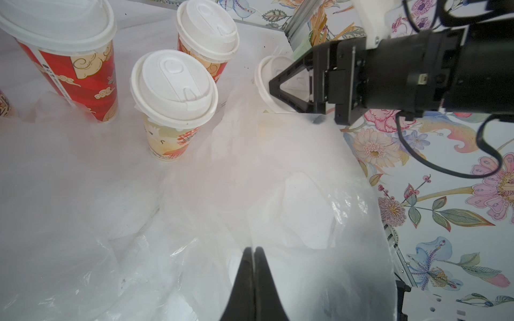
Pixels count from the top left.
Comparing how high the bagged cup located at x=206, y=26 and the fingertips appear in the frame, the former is higher.
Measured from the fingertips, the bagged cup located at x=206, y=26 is 0.258 metres away.
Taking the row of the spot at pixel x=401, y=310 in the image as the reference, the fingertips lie above it.
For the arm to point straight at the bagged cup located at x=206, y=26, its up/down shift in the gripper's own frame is 0.124 metres up.
